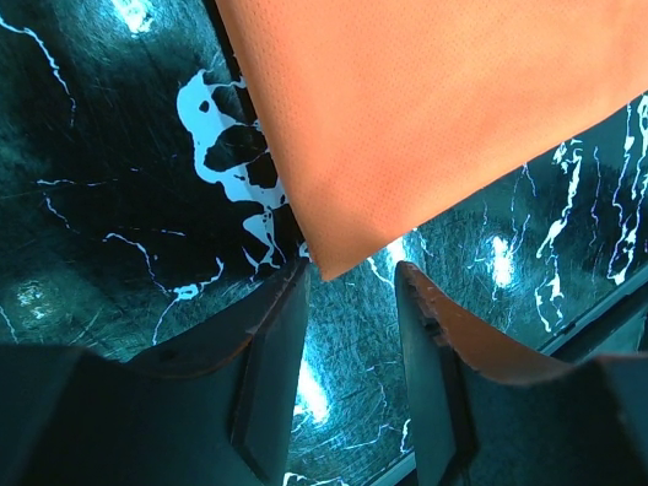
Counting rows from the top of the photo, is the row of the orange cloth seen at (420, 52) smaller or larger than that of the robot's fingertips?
smaller
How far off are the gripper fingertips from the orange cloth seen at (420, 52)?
approx. 0.069 metres
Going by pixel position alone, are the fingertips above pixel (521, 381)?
yes
